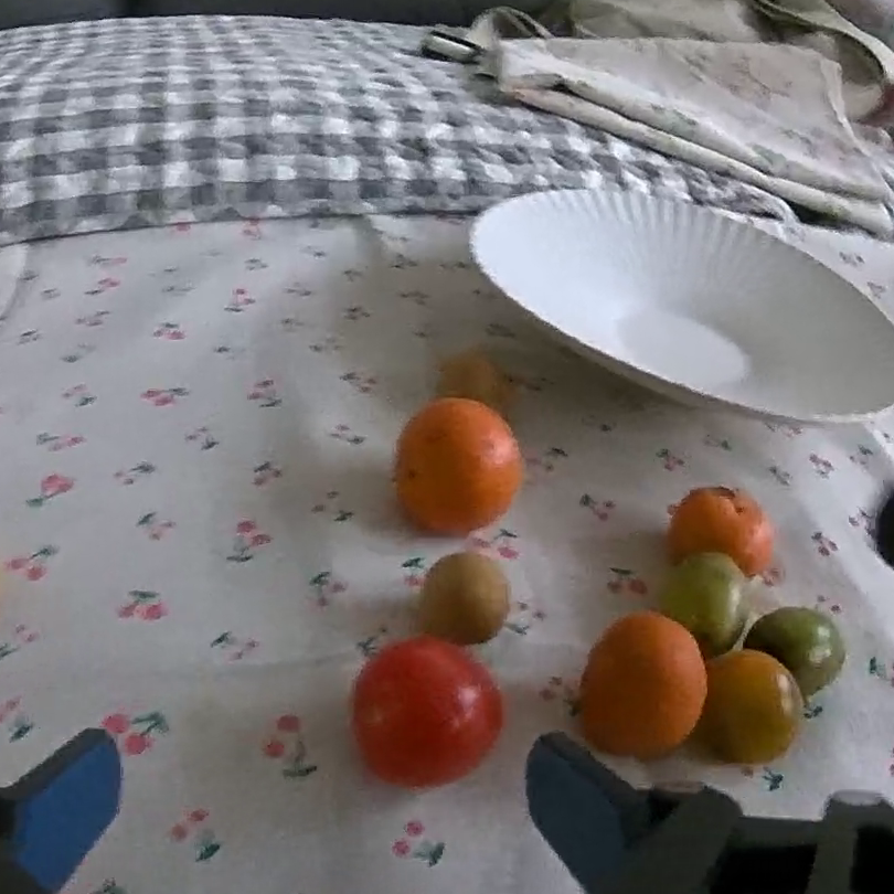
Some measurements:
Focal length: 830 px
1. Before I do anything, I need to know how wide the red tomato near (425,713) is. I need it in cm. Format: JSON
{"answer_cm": 4}
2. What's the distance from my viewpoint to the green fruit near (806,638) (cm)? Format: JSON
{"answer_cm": 21}
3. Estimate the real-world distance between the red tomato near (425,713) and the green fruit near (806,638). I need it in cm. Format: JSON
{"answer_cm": 12}
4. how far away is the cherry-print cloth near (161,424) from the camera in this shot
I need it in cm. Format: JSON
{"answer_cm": 31}
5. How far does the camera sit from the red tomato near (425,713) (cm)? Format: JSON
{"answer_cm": 18}
